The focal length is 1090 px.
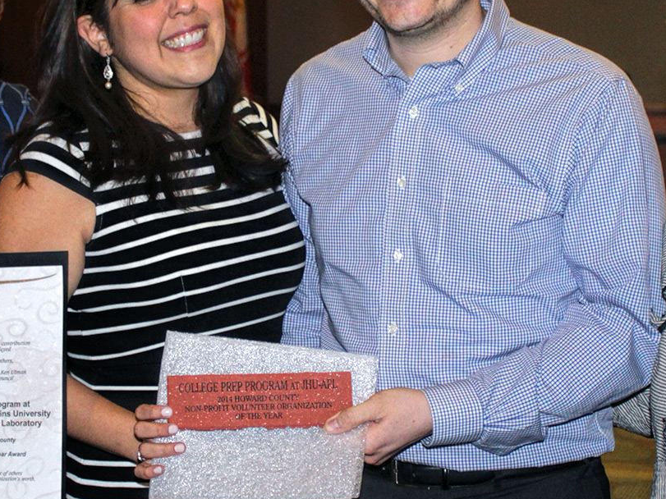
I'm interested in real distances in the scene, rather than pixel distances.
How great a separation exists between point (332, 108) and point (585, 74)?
44 cm

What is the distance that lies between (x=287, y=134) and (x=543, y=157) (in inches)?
19.2

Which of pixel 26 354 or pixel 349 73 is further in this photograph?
pixel 349 73

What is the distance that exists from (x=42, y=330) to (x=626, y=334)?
0.85m

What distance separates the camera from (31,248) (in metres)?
1.59

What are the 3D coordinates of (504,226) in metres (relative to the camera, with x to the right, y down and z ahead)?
(0.26, -0.04, 1.67)

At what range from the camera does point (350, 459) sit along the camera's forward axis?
150 centimetres

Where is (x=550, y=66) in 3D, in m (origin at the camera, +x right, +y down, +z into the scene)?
(0.34, -0.29, 1.70)

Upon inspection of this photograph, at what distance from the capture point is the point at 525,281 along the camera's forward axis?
5.53ft

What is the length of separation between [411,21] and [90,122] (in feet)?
1.70

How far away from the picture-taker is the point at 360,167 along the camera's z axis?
5.80 feet

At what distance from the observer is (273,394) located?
4.87 ft

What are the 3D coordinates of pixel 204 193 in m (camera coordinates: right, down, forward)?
(-0.20, -0.09, 1.72)

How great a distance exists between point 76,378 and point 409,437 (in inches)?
20.8

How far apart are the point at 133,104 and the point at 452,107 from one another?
516 mm

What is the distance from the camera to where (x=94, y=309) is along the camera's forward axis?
5.41 feet

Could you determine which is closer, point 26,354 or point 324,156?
point 26,354

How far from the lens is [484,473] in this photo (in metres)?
1.70

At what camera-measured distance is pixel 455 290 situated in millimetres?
1683

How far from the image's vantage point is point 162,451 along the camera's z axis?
4.91 ft

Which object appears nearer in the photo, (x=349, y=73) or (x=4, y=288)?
(x=4, y=288)
